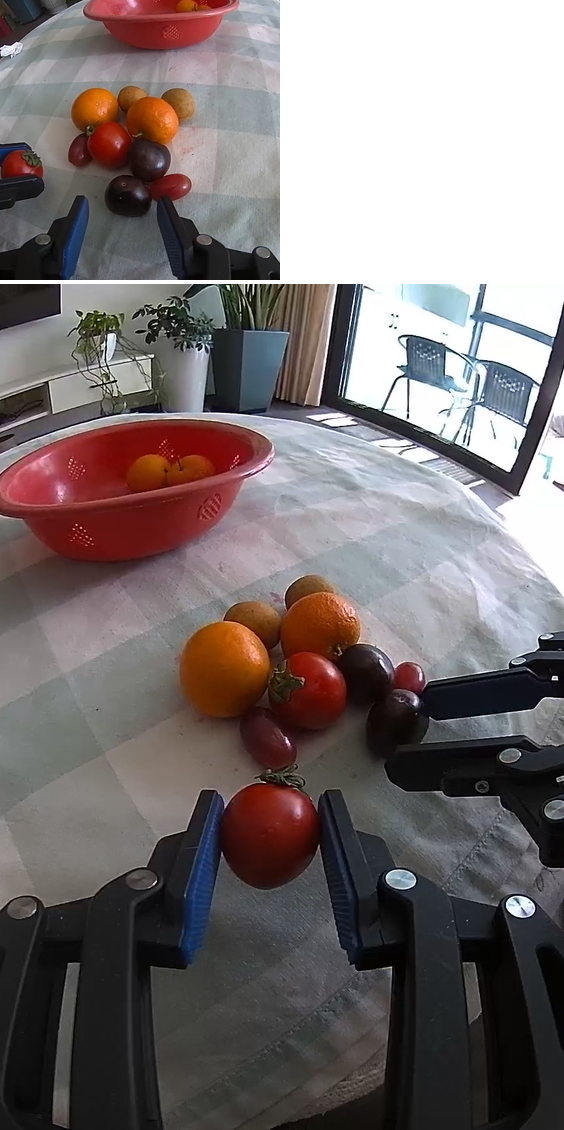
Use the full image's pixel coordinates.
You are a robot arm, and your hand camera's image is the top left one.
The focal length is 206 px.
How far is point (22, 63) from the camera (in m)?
0.310
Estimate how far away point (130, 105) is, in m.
0.161
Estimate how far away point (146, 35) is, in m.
0.188
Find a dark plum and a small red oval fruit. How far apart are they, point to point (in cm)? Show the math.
Dark plum: at (128, 196), depth: about 11.8 cm
Small red oval fruit: at (170, 186), depth: about 12.2 cm
Difference in the image plane: about 2.6 cm
Depth difference = 12.2 - 11.8 = 0.4 cm
Total distance = sqrt(difference in the image plane^2 + depth difference^2) = sqrt(2.6^2 + 0.4^2) = 2.6 cm
